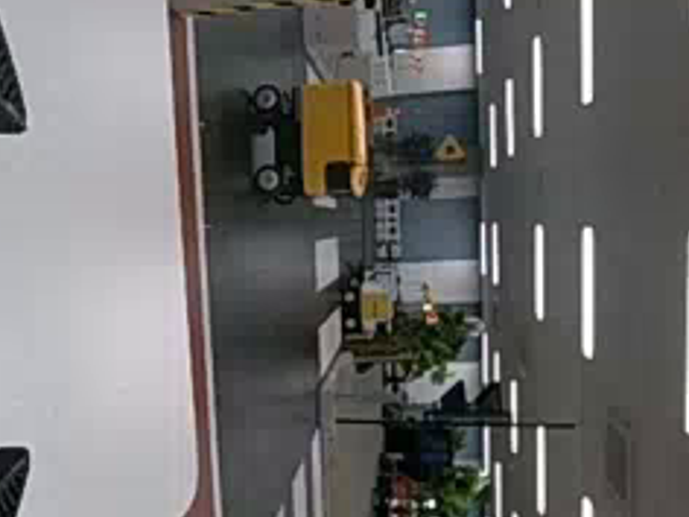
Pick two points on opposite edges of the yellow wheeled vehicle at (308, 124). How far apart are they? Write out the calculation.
True size ≈ 70.8 cm
Edge pixels: (307, 86), (311, 194)
Size in the image = sqrt((311 - 307)^2 + (194 - 86)^2) = 108 px
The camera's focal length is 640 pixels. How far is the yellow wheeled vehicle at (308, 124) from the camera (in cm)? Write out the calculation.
Depth = focal length * true size / size in the image = 640 * 70.8 / 108 = 419.6 cm
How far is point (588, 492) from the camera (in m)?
6.26
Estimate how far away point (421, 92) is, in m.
12.16
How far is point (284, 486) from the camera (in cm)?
495.4
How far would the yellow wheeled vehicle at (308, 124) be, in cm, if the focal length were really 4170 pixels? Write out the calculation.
Depth = focal length * true size / size in the image = 4170 * 70.8 / 108 = 2733.7 cm
